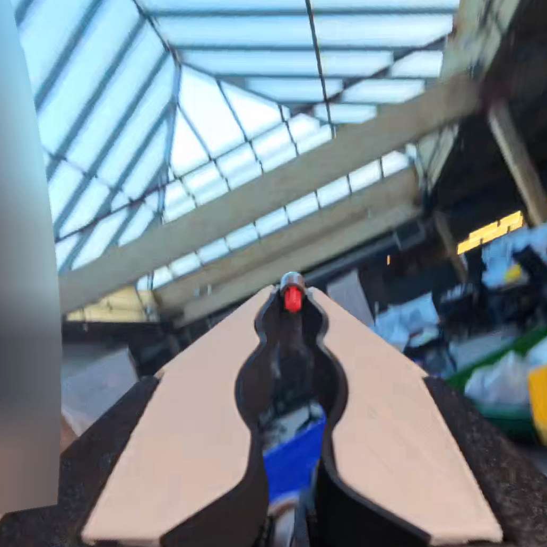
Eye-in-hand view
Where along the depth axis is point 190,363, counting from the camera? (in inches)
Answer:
3.8
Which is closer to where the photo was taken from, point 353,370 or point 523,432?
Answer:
point 353,370
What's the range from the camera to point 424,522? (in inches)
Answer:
2.3
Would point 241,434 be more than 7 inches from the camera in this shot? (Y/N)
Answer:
N
